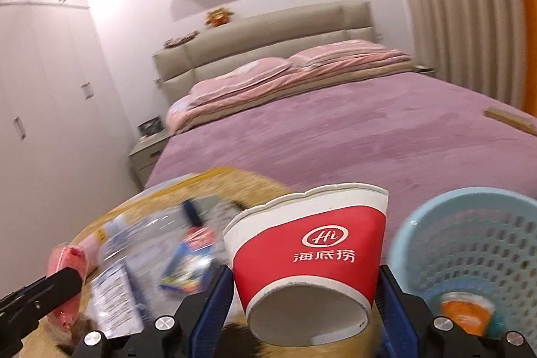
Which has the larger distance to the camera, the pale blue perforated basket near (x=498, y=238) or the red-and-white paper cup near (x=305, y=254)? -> The pale blue perforated basket
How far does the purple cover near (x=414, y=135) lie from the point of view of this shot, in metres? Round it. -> ~0.82 m
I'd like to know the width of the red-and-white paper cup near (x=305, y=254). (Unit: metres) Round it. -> ~0.07 m
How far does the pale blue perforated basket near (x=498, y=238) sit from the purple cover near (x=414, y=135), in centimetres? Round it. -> ~59 cm
